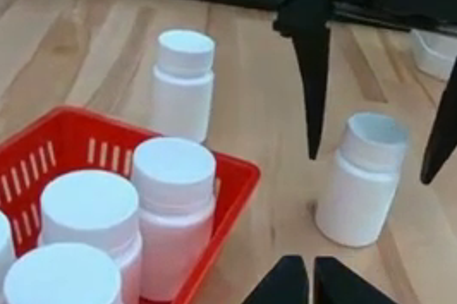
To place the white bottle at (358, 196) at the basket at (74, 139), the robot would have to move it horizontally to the left in the image.
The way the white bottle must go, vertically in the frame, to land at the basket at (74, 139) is up.
